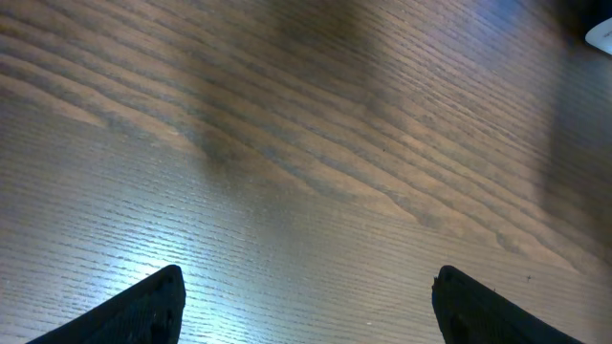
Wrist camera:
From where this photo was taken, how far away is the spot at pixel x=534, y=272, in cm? That's 27.7 cm.
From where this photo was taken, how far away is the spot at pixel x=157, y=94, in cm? That's 18.7 cm.
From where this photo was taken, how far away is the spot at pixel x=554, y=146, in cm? That's 27.6 cm.
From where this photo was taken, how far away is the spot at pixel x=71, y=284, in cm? That's 18.1 cm.
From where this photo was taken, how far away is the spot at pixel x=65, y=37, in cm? That's 17.3 cm.
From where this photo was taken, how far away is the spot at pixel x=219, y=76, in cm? That's 19.6 cm.
